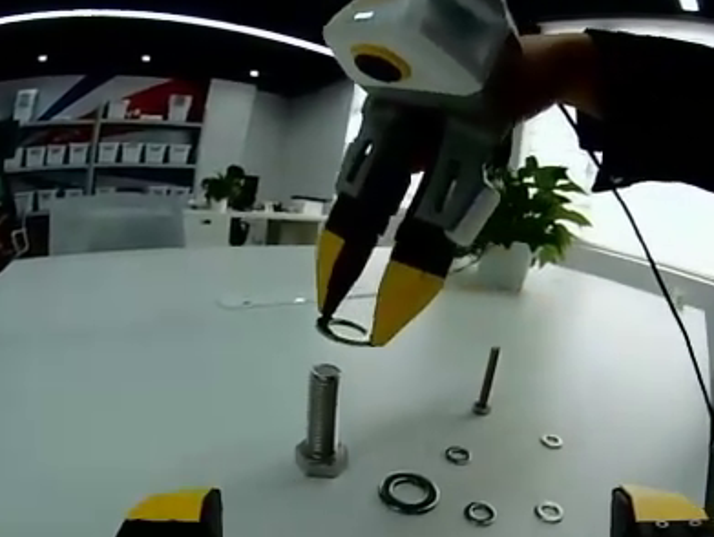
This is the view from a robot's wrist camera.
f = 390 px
What distance is the small bolt near (490, 380) from the camera at? (in centimetres) Number only.
30.5
What distance is the large bolt near (324, 424) from the camera at? (in centimetres) Number only.
21.3
What distance is the spot at pixel (86, 242) from the camera at? (in centimetres) Number only.
93.9
